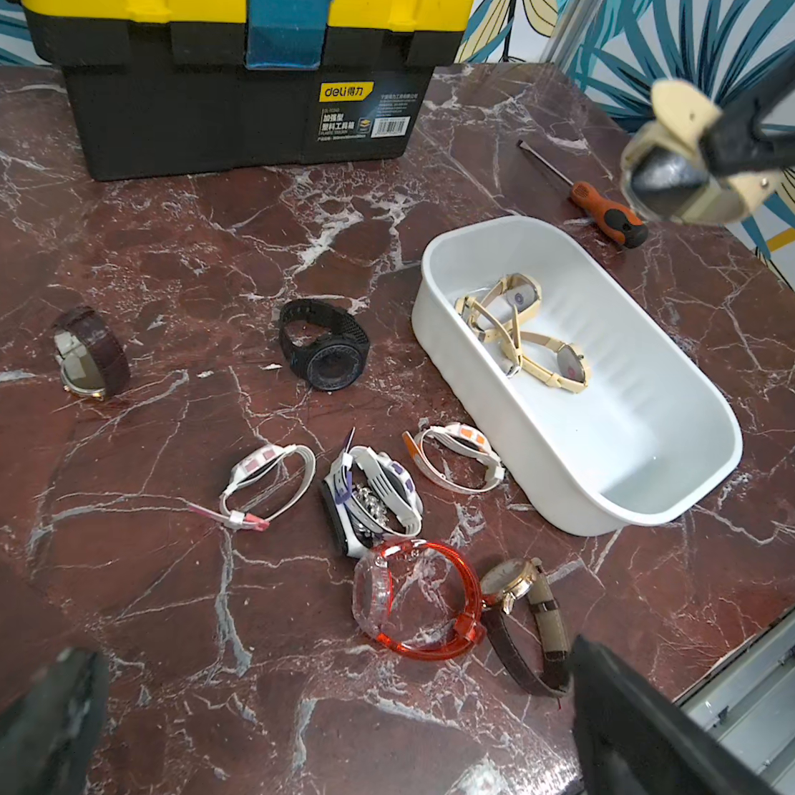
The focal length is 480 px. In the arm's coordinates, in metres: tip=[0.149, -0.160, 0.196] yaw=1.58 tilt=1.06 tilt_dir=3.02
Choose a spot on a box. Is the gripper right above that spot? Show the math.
Box: pixel (638, 441)
Spot straight below the gripper: (253, 704)
Error right in the picture ≈ 0.301 m
Error up in the picture ≈ 0.178 m
Picture right, in the arm's axes = (cos(yaw), sin(yaw)) = (cos(1.58), sin(1.58)) = (-0.009, 1.000)
Picture up, in the arm's axes = (-sin(yaw), cos(yaw)) = (-1.000, -0.009)
Move = error right × picture right + error up × picture up = 0.301 × (-0.009, 1.000) + 0.178 × (-1.000, -0.009) = (-0.181, 0.299) m
Target = tip + move = (0.149, -0.160) + (-0.181, 0.299) = (-0.032, 0.139) m
Distance to move = √((-0.181)² + 0.299²) = 0.350 m
Lined up (within 0.02 m)? 0.350 ≥ 0.02, so no
